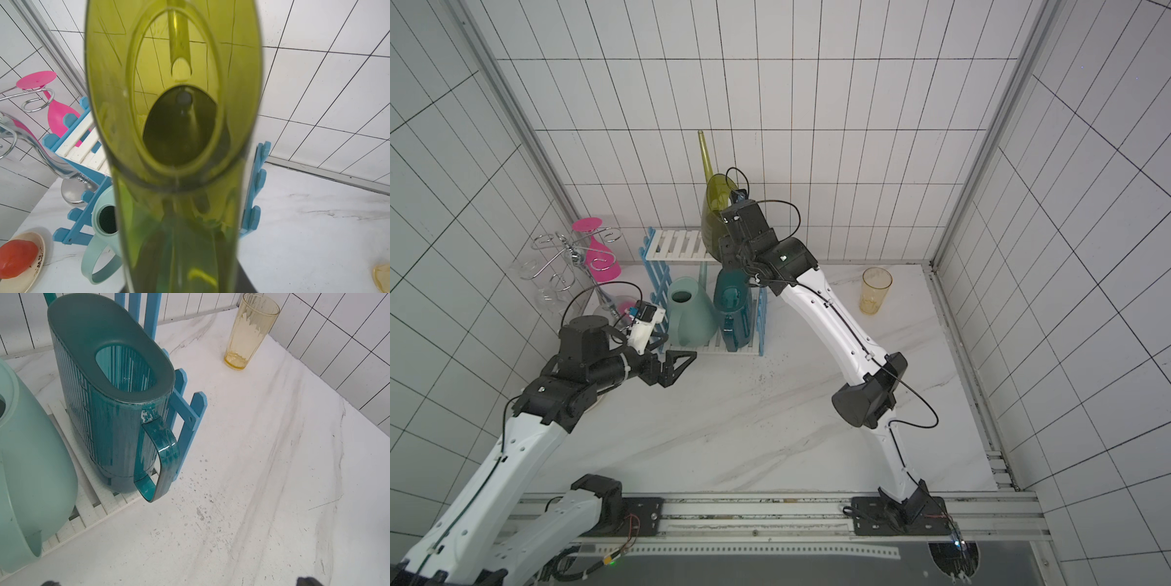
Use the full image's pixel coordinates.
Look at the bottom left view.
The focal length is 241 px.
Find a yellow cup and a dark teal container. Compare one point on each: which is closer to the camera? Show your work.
Yellow cup: pixel (250, 330), depth ≈ 49.9 cm
Dark teal container: pixel (112, 392), depth ≈ 19.9 cm
Comparison: 19.9 < 49.9
Closer: dark teal container
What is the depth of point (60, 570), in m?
0.294
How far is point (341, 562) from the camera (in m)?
0.384
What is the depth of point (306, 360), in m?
0.703
